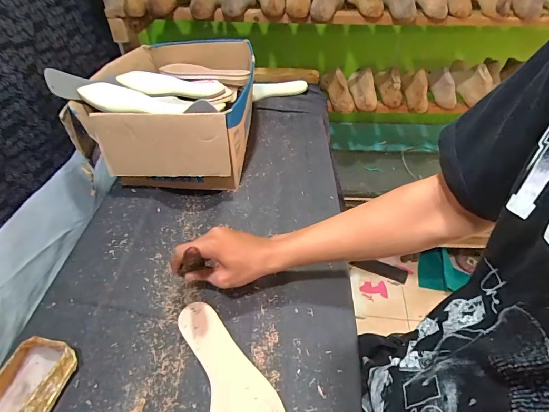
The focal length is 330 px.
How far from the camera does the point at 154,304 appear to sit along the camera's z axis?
526mm

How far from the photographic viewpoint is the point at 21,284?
747mm

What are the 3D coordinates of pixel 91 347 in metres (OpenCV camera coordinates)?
(-0.252, 0.196, 0.458)

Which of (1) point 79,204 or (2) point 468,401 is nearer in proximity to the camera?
(2) point 468,401

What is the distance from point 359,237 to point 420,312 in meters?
1.221

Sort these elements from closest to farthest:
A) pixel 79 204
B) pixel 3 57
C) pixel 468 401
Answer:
pixel 468 401 → pixel 3 57 → pixel 79 204

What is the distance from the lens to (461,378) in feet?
0.834

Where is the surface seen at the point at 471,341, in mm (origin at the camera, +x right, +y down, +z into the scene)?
(164, 113, 277)

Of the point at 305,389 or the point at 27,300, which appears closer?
the point at 305,389

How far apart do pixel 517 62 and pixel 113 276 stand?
4.266 feet

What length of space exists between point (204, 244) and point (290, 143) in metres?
0.439

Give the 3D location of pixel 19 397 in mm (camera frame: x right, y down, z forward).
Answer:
(-311, 233, 405)

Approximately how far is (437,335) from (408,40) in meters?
1.158

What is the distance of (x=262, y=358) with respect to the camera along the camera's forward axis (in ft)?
1.457

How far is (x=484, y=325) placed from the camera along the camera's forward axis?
0.277m

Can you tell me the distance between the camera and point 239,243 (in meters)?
0.448

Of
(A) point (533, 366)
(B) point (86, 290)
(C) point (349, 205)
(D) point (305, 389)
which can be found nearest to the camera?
(A) point (533, 366)

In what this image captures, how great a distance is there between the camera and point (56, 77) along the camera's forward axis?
2.045 feet

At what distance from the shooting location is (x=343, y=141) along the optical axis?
50.54 inches

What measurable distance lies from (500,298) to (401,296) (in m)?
1.321

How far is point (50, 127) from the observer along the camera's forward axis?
762 millimetres

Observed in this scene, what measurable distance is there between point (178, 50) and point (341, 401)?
0.814m

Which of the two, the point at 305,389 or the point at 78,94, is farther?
the point at 78,94
